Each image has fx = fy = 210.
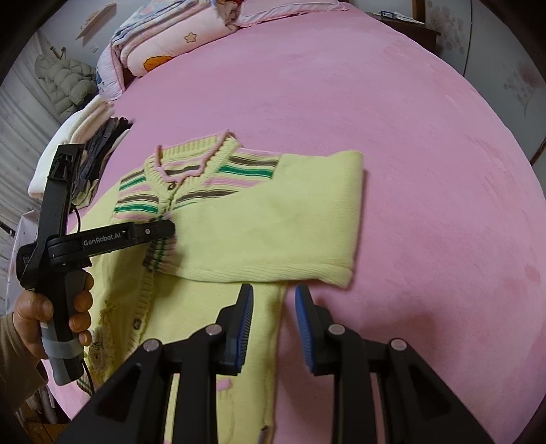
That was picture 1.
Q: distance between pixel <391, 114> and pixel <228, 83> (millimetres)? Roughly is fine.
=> 334mm
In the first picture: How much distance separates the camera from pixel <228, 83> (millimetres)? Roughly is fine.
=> 355mm
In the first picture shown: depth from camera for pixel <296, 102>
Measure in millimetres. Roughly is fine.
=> 264mm
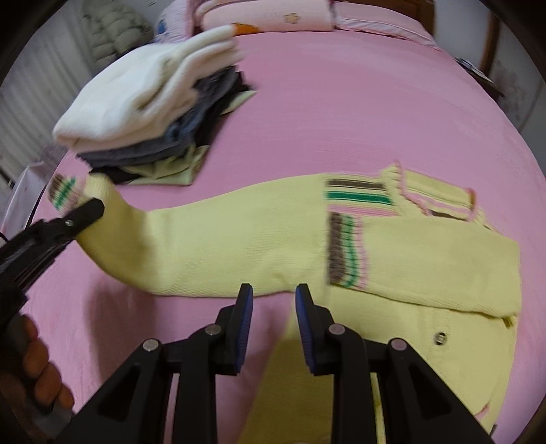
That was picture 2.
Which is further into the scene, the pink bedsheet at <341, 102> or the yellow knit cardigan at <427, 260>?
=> the pink bedsheet
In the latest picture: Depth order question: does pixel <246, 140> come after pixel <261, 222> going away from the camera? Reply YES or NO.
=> YES
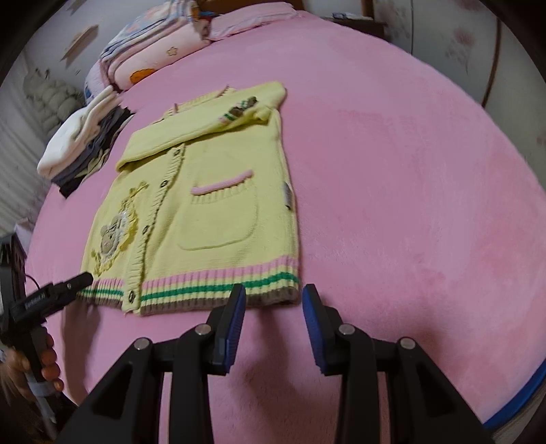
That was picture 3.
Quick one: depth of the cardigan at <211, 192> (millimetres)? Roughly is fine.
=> 209mm
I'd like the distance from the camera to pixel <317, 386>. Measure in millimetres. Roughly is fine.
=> 110mm
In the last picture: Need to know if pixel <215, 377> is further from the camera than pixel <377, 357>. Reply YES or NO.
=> YES
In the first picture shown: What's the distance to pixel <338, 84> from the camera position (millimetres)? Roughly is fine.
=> 263mm
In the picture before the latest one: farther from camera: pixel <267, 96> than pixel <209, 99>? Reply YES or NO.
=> YES
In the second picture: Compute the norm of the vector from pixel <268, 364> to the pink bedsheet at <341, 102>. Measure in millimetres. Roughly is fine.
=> 386mm
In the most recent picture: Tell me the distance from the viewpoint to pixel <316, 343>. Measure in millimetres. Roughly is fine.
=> 71mm
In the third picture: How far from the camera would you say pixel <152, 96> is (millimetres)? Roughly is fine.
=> 532mm
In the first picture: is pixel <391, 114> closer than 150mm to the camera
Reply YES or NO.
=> NO
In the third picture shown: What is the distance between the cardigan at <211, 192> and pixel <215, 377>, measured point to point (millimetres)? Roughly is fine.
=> 173mm
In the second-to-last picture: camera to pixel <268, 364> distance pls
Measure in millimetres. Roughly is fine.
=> 150mm
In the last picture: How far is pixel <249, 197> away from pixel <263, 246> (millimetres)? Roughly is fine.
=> 54mm
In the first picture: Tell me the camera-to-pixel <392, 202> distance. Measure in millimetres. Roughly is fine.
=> 168mm
